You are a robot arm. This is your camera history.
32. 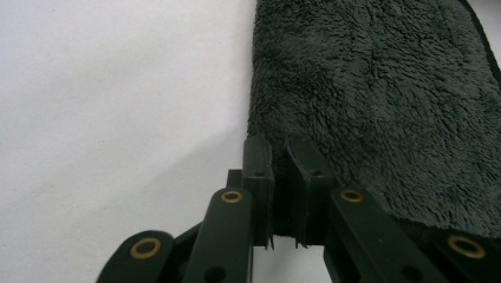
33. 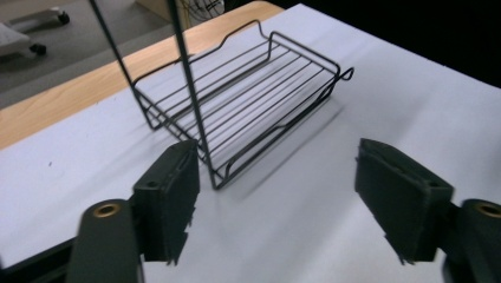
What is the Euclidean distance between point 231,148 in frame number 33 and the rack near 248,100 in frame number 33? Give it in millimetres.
77 mm

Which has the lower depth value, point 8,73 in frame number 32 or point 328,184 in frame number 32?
point 328,184 in frame number 32

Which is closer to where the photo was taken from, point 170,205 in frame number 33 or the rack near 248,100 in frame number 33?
point 170,205 in frame number 33

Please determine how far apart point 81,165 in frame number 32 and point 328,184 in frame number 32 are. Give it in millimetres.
98 mm

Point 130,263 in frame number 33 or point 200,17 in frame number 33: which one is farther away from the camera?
point 200,17 in frame number 33

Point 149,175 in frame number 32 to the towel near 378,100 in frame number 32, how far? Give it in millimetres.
107 mm

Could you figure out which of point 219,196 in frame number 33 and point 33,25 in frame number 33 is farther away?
point 33,25 in frame number 33

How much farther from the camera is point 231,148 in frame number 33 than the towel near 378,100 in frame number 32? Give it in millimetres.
160 mm

